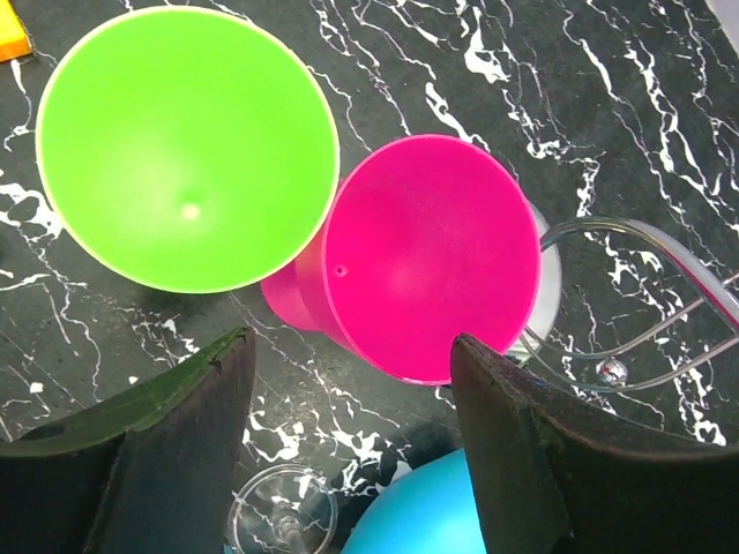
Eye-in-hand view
The spot at pixel (101, 344) — depth? Report lengths in m. Roughly is fine. Just the number.
0.28
The spot at pixel (602, 248) — depth? Report lengths in m. Roughly is fine. Just the number.
0.41
The spot at pixel (120, 43) — depth? Report lengths in m. Roughly is fine. Just the number.
0.14
The spot at pixel (187, 418) — depth? Report lengths in m. Roughly is fine. Just the number.
0.09
The spot at pixel (158, 454) — depth? Report lengths in m. Roughly is fine. Just the number.
0.08
The spot at pixel (489, 237) — depth? Report lengths in m. Roughly is fine. Just the number.
0.20
How far from the spot at pixel (489, 237) is the spot at pixel (120, 43)? Report lengths in m. Roughly is fine. Just the number.
0.14
Distance from camera to the spot at pixel (98, 372): does it exceed 0.68 m? Reply YES or NO.
NO
